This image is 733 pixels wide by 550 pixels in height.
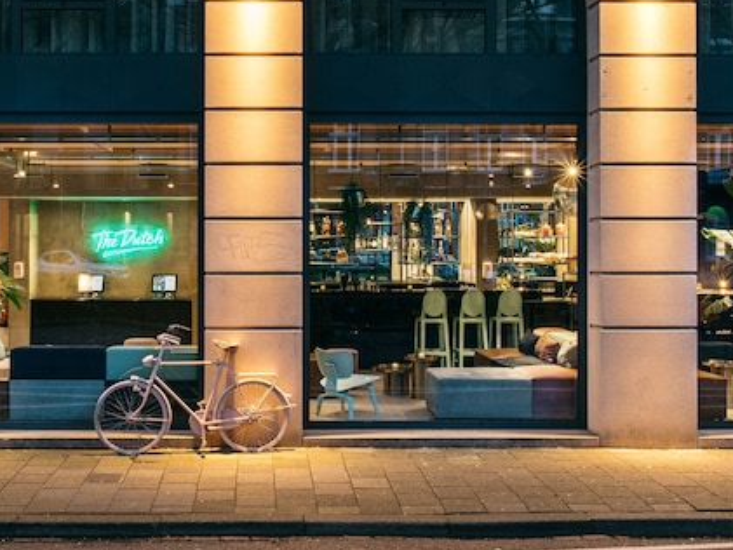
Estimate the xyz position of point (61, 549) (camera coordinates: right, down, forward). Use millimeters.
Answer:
(-2142, 1922, 7073)

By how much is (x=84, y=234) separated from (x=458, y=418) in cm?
430

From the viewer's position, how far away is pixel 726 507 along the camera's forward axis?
8.24 meters

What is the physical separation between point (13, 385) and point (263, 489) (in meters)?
3.34

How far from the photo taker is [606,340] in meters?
10.3

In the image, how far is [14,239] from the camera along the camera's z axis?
10.3 meters

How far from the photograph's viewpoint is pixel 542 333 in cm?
1097

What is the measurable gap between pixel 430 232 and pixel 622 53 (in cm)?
259

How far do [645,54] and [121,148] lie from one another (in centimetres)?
524

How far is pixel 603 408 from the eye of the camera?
33.9 ft

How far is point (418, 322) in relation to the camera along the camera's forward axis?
11046mm

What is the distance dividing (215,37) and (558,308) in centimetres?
448

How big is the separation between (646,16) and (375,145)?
9.44 feet

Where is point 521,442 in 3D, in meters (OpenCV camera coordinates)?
(1.46, 1.61, 10.23)

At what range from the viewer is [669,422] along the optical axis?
10.3 metres

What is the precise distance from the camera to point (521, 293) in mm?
11005

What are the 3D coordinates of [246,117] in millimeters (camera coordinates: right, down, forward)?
(-1164, -1522, 9688)

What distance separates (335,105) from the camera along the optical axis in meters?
10.1
